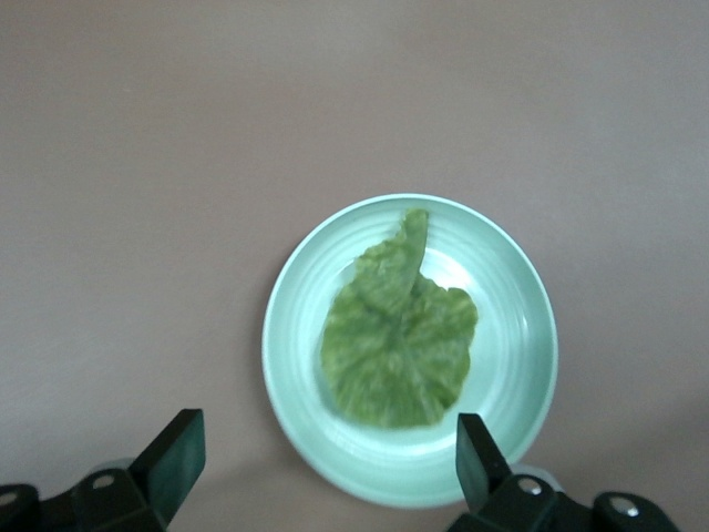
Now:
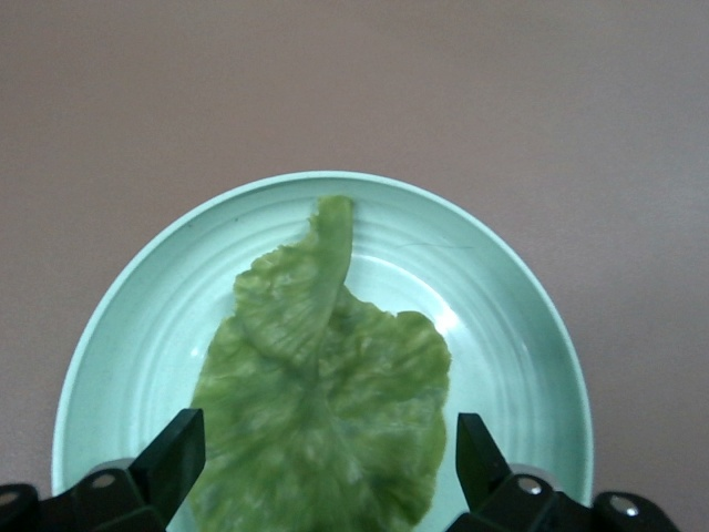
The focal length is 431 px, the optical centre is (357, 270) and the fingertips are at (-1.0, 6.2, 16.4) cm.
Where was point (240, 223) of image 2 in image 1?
[356, 222]
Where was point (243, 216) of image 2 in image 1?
[358, 218]
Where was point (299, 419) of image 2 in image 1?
[386, 346]
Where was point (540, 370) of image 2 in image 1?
[530, 329]
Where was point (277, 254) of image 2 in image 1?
[381, 246]
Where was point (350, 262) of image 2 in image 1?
[424, 254]
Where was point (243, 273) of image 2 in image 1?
[360, 256]
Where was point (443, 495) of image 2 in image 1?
[464, 398]
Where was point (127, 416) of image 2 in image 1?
[289, 335]
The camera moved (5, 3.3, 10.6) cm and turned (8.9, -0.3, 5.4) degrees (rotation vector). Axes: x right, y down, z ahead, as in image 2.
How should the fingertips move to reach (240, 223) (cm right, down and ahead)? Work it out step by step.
Same point in image 1: (356, 222)
Lens distortion: small
With the camera's turn undone = (356, 222) rotated by (-8.9, 0.3, -5.4) degrees = (357, 289)
Parallax in x = 357 - 240 = 117 px
Pixels from centre = 357 - 357 = 0 px
Depth = (focal length · move right - pixels from centre · move ahead) / parallax = (431 · 5 - 0 · 10.6) / 117 = (2155 - 0) / 117 = 2155 / 117 = 18.4 cm
Right of the camera = (x - centre x) · depth / focal length = (240 - 357) · 18.4 / 431 = -5.0 cm
Down from the camera = (y - centre y) · depth / focal length = (223 - 270) · 18.4 / 431 = -2.0 cm
Offset = (right, down, depth) - fingertips = (-5.0, -2.0, 18.4) - (-1.0, 6.2, 16.4) = (-4.0, -8.2, 2.0) cm
Between the fingers? no
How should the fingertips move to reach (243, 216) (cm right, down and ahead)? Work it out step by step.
Same point in image 1: (358, 218)
Lens distortion: small
With the camera's turn undone = (358, 218) rotated by (-8.9, 0.3, -5.4) degrees = (359, 285)
Parallax in x = 359 - 243 = 116 px
Pixels from centre = 359 - 357 = 2 px
Depth = (focal length · move right - pixels from centre · move ahead) / parallax = (431 · 5 - 2 · 10.6) / 116 = (2155 - 21.2) / 116 = 2133.8 / 116 = 18.4 cm
Right of the camera = (x - centre x) · depth / focal length = (243 - 357) · 18.4 / 431 = -4.9 cm
Down from the camera = (y - centre y) · depth / focal length = (216 - 270) · 18.4 / 431 = -2.3 cm
Offset = (right, down, depth) - fingertips = (-4.9, -2.3, 18.4) - (-1.0, 6.2, 16.4) = (-3.9, -8.5, 2.0) cm
Between the fingers? no
